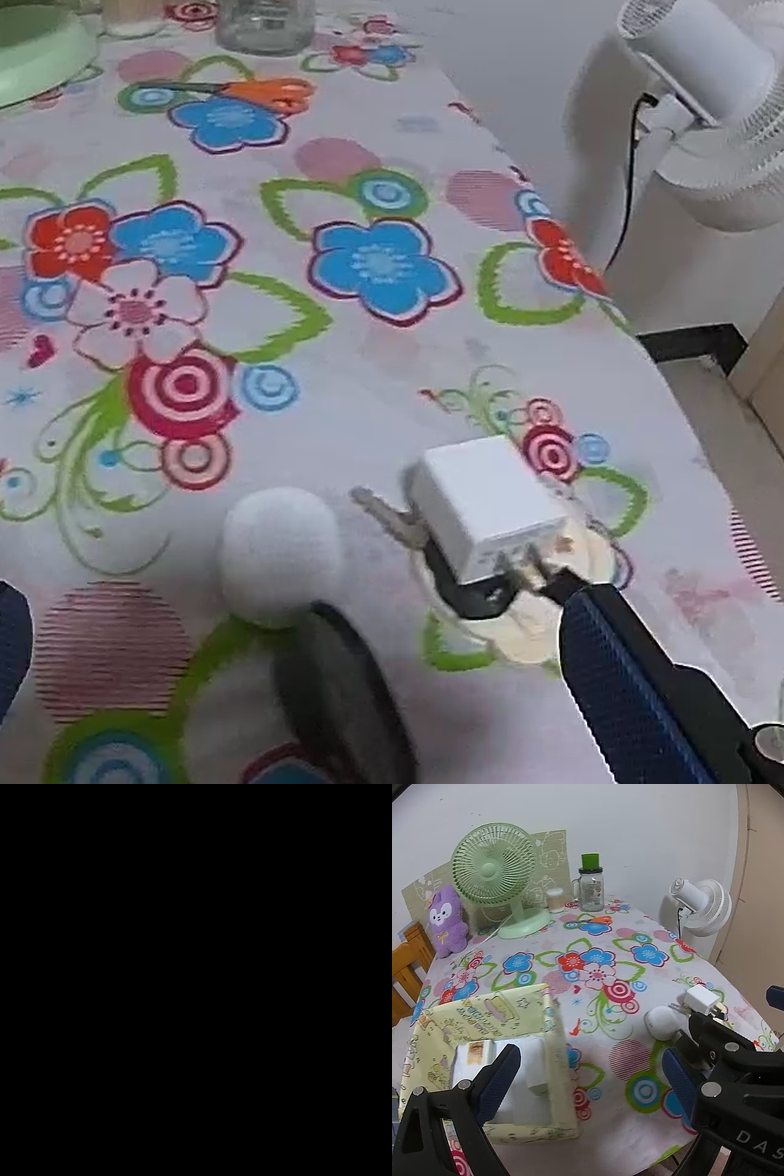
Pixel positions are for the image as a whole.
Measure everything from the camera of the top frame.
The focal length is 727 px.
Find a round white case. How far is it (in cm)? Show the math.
Location: (280, 553)
Opposite edges: (218, 568), (343, 543)
Apparent span = sqrt((343 - 218)^2 + (568 - 543)^2) = 127 px
Real span: about 4.5 cm
Depth = focal length * real span / apparent span = 727 * 4.5 / 127 = 25.8 cm
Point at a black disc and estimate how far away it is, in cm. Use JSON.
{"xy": [342, 718], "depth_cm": 19.1}
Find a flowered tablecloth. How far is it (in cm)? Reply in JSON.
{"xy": [183, 150], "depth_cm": 43.9}
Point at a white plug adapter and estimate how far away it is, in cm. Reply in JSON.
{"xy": [477, 519], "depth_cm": 23.9}
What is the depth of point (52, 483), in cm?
28.6
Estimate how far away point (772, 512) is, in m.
1.141
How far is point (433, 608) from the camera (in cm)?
26.1
